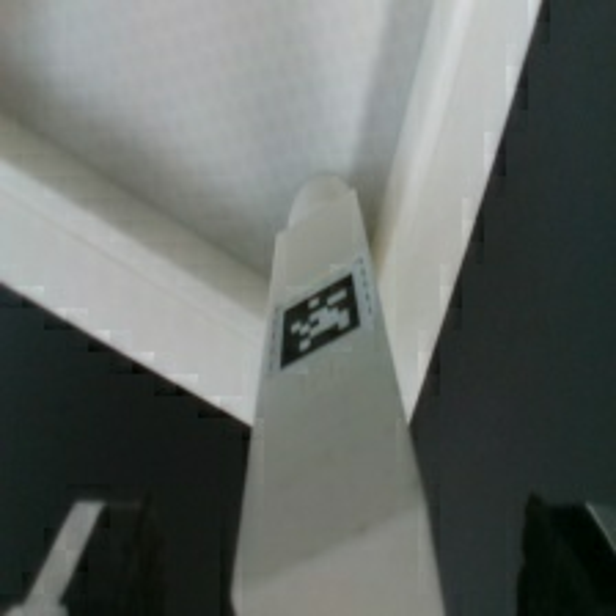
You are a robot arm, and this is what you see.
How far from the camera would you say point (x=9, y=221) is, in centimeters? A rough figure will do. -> 17
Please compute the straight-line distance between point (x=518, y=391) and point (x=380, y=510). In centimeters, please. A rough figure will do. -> 18
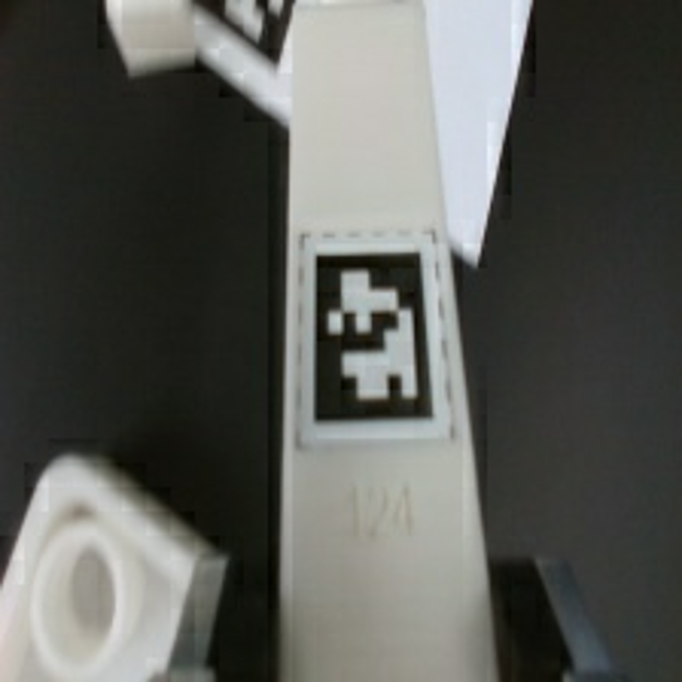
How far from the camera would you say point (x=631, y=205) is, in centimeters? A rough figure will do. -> 25
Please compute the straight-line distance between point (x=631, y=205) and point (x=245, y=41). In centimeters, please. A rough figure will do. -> 20
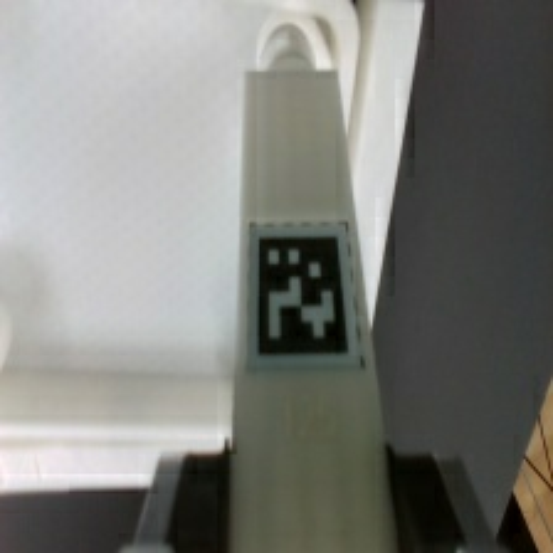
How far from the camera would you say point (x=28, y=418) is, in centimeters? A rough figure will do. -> 22
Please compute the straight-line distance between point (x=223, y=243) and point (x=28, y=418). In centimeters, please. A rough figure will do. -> 12
